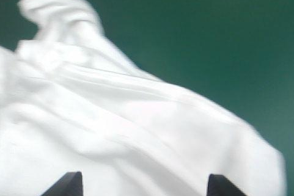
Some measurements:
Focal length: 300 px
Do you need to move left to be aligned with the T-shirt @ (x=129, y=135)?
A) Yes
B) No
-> A)
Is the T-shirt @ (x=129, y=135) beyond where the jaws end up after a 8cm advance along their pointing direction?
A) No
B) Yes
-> B)
